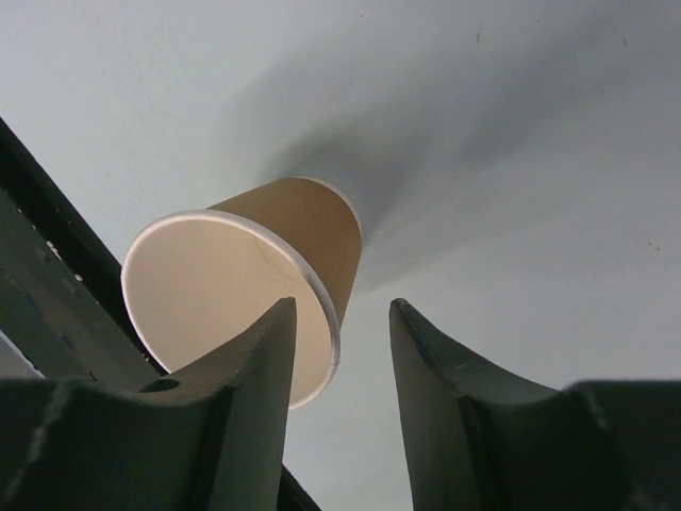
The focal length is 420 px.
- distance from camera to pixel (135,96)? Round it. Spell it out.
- Twenty-two centimetres.
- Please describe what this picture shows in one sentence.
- Two dark gripper fingers are positioned around the rim of an open brown paper cup on a pale surface, with a dark strip running along the left side.
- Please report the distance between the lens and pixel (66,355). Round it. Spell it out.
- Thirty-four centimetres.
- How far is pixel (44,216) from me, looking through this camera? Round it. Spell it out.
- Twenty-nine centimetres.
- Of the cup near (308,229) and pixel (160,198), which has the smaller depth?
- The cup near (308,229).
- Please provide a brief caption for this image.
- Gripper reaching for a paper cup
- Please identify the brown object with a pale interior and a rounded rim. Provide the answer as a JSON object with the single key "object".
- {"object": "paper cup"}
